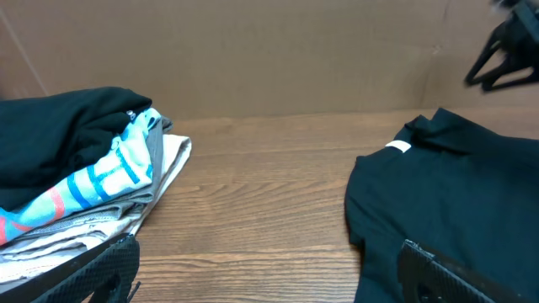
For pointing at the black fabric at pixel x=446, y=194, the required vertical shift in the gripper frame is down.
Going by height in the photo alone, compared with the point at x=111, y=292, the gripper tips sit higher.
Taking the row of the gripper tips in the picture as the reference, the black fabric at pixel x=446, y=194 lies above it.
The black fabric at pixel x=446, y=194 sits 14 inches from the gripper's fingertips.
